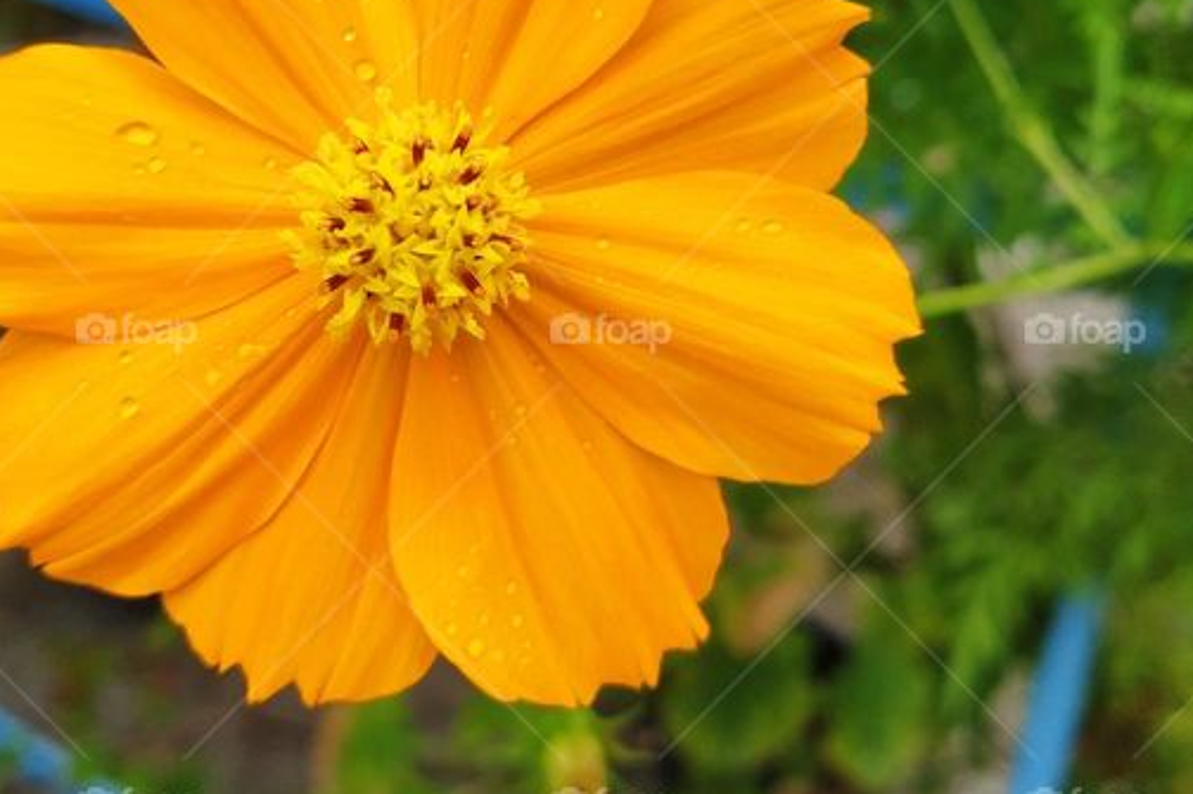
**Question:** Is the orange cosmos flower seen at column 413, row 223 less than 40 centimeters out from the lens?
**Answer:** Yes

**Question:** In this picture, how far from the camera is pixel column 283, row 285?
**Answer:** About 16.2 centimeters

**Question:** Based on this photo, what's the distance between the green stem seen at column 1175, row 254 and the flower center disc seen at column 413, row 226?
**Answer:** About 8.1 centimeters

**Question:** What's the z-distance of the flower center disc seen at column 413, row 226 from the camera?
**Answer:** About 15.9 centimeters

